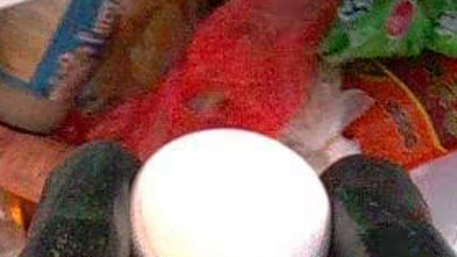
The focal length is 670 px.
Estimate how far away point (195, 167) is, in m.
0.089
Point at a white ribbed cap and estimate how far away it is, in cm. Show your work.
Location: (228, 207)
Endpoints: (133, 234), (328, 234)
Size in pixels = 328 - 133 = 195 px
Physical size ~ 2.4 cm
Distance from the camera = focal length * physical size / size in pixels = 670 * 2.4 / 195 = 8.2 cm
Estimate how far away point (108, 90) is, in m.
0.351
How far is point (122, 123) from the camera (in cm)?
34.8
